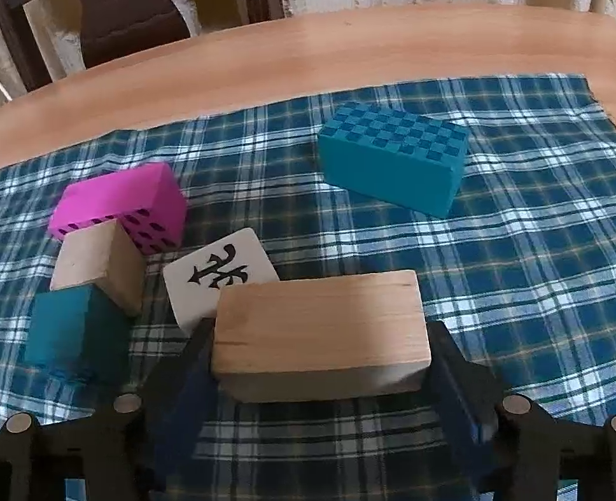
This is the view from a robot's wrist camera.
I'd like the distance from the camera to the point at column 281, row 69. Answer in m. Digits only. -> 0.260
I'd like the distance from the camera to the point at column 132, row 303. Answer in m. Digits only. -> 0.145
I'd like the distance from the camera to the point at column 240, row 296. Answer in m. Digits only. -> 0.115
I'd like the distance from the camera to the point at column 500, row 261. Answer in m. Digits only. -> 0.140
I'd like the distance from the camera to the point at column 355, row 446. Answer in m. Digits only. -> 0.109
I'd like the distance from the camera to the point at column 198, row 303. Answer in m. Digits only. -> 0.129
